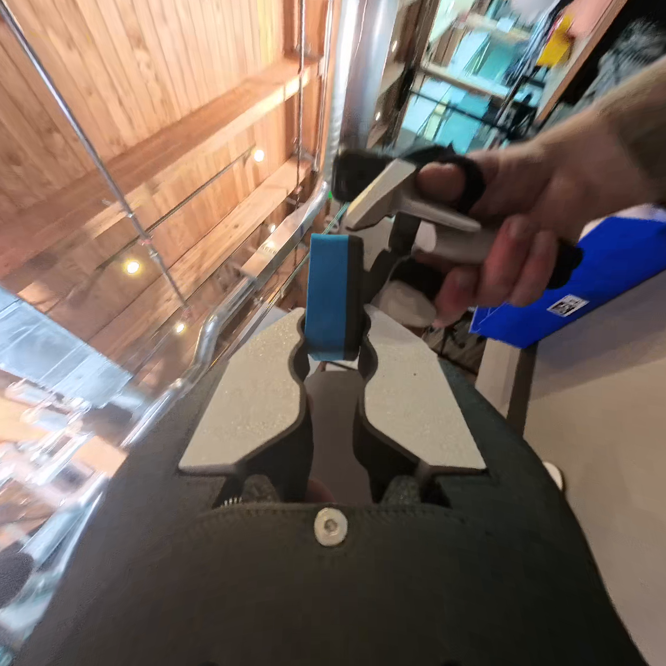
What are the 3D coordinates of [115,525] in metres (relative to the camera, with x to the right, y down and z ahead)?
(-0.041, 0.036, 0.052)

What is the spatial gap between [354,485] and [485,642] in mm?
356

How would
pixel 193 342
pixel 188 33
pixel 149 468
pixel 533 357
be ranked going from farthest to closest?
pixel 193 342 > pixel 188 33 > pixel 533 357 > pixel 149 468

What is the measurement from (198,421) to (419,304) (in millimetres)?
170

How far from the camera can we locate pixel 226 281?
4444mm

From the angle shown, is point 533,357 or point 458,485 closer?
point 458,485

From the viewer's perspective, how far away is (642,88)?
164 millimetres

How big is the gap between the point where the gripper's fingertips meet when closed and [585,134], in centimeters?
19.9

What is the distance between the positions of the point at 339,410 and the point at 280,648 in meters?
0.45

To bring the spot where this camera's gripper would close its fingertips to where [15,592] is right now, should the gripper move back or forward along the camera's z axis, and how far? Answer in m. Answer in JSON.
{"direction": "forward", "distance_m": 1.086}

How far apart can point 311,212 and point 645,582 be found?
4.68 m

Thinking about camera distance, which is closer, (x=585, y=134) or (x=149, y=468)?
(x=149, y=468)

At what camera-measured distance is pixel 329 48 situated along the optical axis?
324.9 centimetres

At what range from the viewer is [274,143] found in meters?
4.03

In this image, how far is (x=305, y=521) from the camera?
50 mm

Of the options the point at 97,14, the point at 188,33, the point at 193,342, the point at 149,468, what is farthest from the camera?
the point at 193,342

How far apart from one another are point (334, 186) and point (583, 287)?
0.37m

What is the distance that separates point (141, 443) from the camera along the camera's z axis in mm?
67

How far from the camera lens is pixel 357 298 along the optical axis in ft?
0.37

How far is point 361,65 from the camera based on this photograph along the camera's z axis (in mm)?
3595

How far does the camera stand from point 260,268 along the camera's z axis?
373.0 centimetres

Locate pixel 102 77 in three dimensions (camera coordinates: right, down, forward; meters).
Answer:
(-1.599, -1.770, 1.936)

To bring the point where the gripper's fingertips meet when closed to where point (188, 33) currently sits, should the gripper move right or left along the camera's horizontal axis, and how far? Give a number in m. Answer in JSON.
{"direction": "left", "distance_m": 1.195}

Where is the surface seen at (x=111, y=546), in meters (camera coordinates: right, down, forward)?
(-0.039, 0.038, 0.050)

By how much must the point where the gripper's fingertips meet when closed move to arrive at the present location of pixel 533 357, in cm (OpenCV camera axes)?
(35.3, 5.4, 35.0)

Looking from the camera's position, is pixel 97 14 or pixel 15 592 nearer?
pixel 15 592

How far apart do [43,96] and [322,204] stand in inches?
131.78
